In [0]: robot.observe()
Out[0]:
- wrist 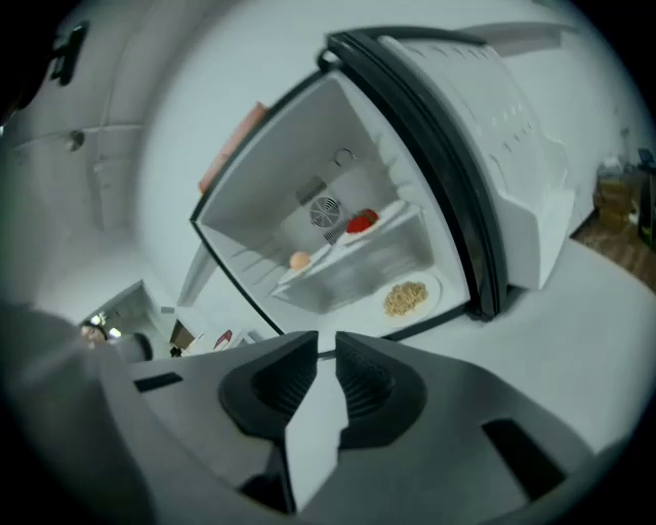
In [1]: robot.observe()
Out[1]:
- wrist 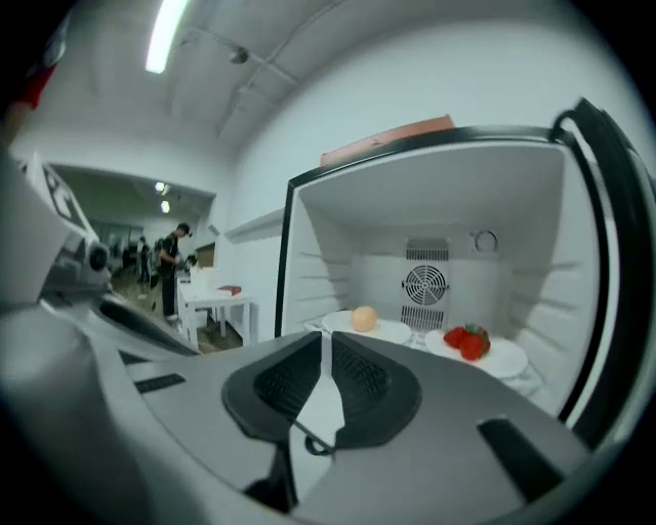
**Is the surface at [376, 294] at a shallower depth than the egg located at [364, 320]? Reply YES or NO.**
NO

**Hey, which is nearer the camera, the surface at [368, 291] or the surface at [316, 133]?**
It looks like the surface at [368, 291] is nearer.

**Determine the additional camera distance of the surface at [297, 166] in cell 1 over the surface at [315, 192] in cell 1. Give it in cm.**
The surface at [297, 166] in cell 1 sits 79 centimeters further back.

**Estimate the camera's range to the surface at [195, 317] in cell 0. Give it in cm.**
180 centimeters or so.

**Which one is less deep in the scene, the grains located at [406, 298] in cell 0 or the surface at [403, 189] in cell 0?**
The surface at [403, 189] in cell 0 is nearer the lens.

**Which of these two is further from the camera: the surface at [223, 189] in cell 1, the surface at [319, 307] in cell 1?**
The more distant is the surface at [223, 189] in cell 1.

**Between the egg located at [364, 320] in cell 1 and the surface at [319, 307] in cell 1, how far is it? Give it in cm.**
approx 10 centimeters

